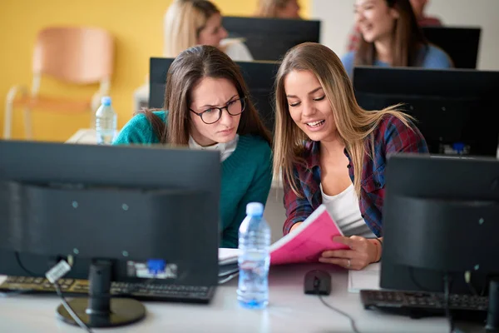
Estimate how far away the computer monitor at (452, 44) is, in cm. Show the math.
Endpoints: (422, 31), (481, 31)
True size ≈ 28.7 cm
Size in pixels = 481 − 422 = 59 px
Focal length ≈ 770 px
Distance = focal length × true size / size in pixels = 770 × 28.7 / 59 = 374.6 cm
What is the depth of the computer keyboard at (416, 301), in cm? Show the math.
Endpoints: (361, 301), (488, 307)
True size ≈ 26.7 cm
Size in pixels = √((488 − 361)² + (307 − 301)²) = 127 px
Distance = focal length × true size / size in pixels = 770 × 26.7 / 127 = 161.9 cm
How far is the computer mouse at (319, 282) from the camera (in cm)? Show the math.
Endpoints: (303, 282), (331, 282)
True size ≈ 6.3 cm
Size in pixels = 331 − 303 = 28 px
Distance = focal length × true size / size in pixels = 770 × 6.3 / 28 = 173.2 cm
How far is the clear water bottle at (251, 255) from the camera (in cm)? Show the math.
Endpoints: (255, 202), (253, 308)
True size ≈ 23.7 cm
Size in pixels = √((255 − 253)² + (308 − 202)²) = 106 px
Distance = focal length × true size / size in pixels = 770 × 23.7 / 106 = 172.2 cm
